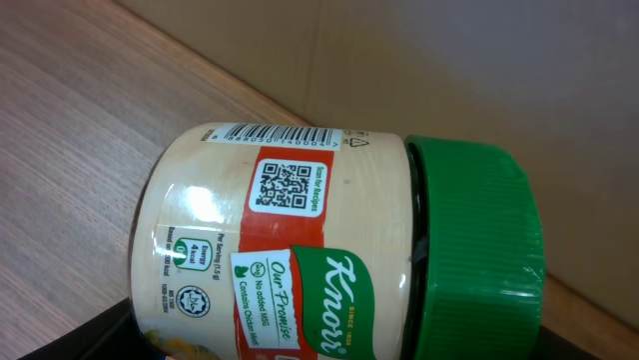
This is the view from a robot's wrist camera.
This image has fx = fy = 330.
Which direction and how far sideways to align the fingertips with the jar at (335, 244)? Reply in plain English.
To be in line with the jar at (335, 244), the fingertips should slide 4 mm right.

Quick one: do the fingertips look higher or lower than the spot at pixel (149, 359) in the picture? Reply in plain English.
In the picture, the fingertips appear higher than the spot at pixel (149, 359).

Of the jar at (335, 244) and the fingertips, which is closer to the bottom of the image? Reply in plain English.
The fingertips are nearer the bottom of the image than the jar at (335, 244).

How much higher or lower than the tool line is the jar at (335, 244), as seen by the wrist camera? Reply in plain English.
The up/down offset of the jar at (335, 244) from the tool axis, in the end effector's frame, is 34 mm up.

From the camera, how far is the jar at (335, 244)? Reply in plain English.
The camera is separated from the jar at (335, 244) by 62 mm.

